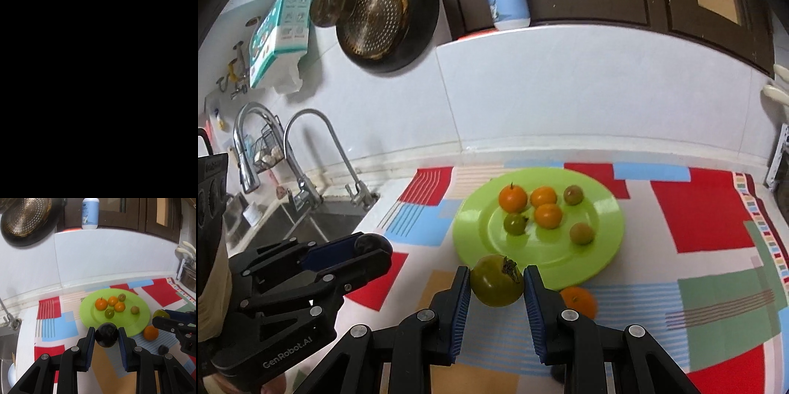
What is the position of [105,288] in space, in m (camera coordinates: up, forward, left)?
(0.027, 0.395, -0.028)

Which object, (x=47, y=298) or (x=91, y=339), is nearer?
(x=91, y=339)

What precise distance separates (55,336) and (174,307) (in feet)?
1.427

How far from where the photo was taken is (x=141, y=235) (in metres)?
0.345

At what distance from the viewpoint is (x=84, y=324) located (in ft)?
0.833

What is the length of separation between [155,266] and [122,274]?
0.204 meters

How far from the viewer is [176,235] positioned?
0.444m

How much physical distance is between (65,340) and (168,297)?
17.24 inches

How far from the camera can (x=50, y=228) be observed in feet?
0.764

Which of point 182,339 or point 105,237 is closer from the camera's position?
point 182,339

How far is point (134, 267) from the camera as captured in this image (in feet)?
1.405

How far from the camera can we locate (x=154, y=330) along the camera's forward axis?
21.2 cm

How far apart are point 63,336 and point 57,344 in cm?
2.8

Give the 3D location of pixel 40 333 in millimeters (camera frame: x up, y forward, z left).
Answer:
(-98, 237, 163)

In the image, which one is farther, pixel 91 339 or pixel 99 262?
pixel 99 262

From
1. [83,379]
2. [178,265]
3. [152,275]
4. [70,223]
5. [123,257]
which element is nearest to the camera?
[83,379]

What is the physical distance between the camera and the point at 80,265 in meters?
0.356

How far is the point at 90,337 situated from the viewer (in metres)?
0.098

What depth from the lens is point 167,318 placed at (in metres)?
0.116

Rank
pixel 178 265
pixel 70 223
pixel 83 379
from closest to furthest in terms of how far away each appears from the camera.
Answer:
pixel 83 379, pixel 70 223, pixel 178 265

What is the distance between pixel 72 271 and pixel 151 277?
387 millimetres

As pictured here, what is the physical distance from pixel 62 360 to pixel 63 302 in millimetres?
311

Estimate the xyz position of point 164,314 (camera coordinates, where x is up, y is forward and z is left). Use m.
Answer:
(-0.026, 0.129, -0.100)
